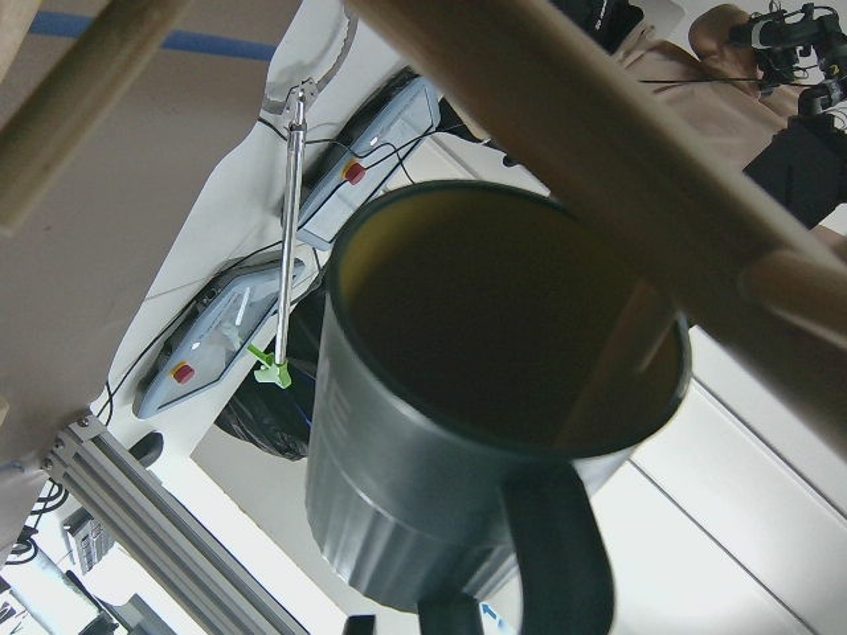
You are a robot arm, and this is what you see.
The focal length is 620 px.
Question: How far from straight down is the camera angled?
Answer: 85°

